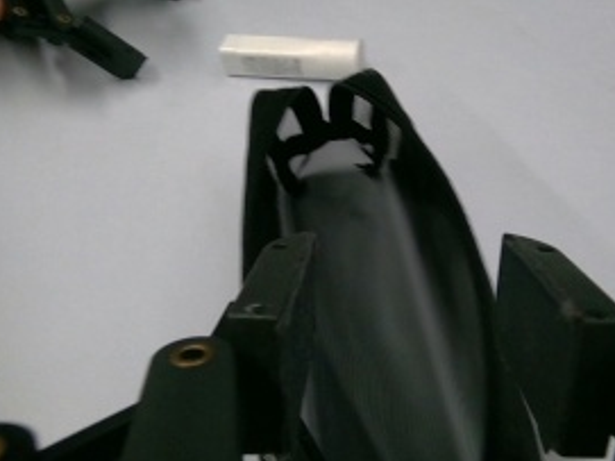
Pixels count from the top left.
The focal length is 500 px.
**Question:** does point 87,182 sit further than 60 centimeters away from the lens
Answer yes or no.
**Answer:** no

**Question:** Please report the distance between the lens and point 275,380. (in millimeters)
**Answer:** about 73 millimeters

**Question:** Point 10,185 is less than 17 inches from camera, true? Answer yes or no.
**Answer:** yes

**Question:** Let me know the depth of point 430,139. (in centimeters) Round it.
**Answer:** about 28 centimeters

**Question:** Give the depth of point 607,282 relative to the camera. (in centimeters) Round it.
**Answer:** about 21 centimeters

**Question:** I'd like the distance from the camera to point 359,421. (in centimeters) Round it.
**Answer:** about 19 centimeters

